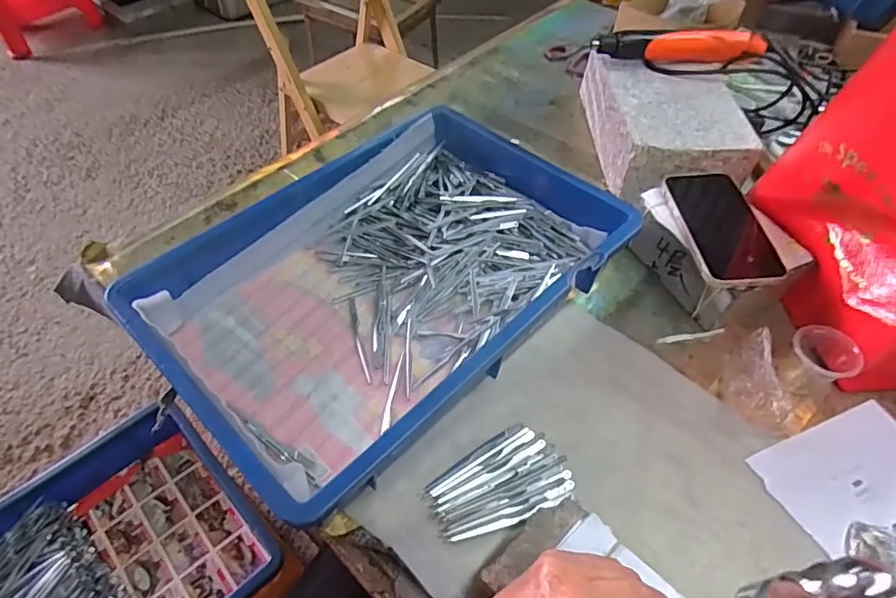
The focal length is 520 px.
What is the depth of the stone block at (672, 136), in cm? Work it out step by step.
Edge pixels: (591, 140), (761, 140)
True size ~ 21.5 cm
Size in the image = 761 - 591 = 170 px
Distance = focal length * true size / size in the image = 520 * 21.5 / 170 = 65.8 cm
